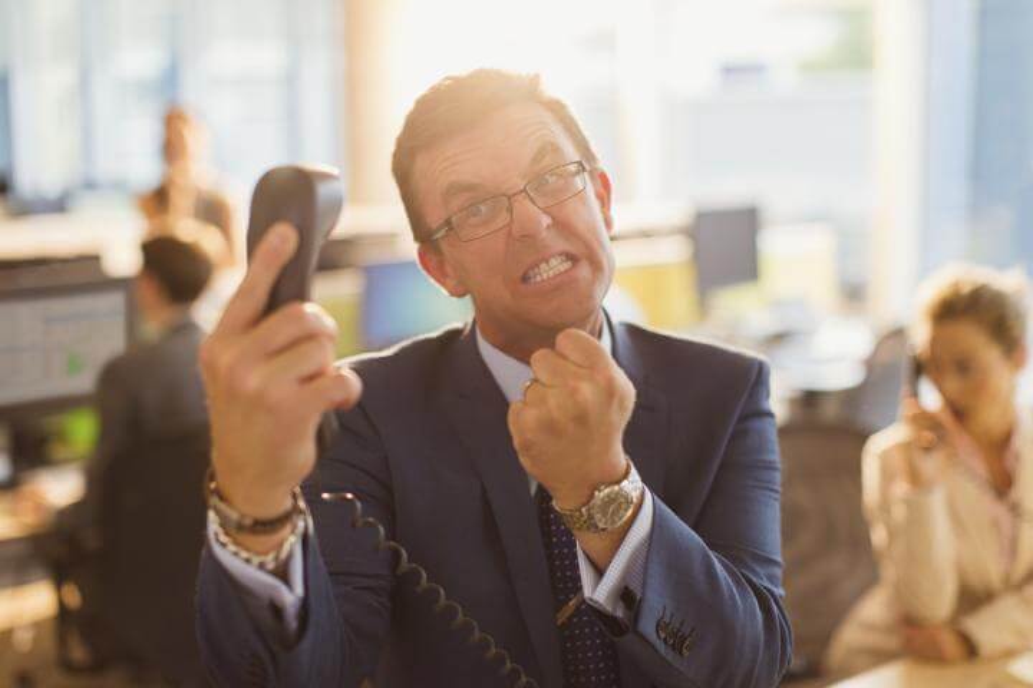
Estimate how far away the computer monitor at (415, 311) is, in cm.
452.3
